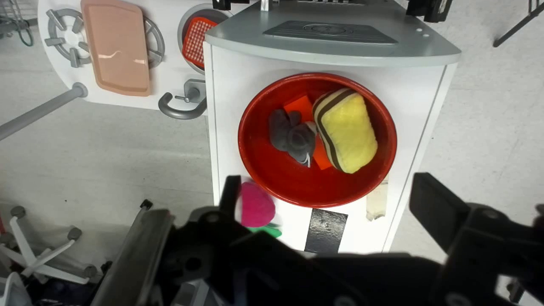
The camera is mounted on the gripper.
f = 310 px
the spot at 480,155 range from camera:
1203 millimetres.
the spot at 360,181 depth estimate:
339 millimetres.
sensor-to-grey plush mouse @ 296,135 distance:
314 millimetres.
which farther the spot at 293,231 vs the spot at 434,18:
The spot at 293,231.
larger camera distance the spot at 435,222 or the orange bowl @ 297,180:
The orange bowl @ 297,180.
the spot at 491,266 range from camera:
84 millimetres.
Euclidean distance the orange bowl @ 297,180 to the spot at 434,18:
241 millimetres.
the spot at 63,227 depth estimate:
2082 millimetres.
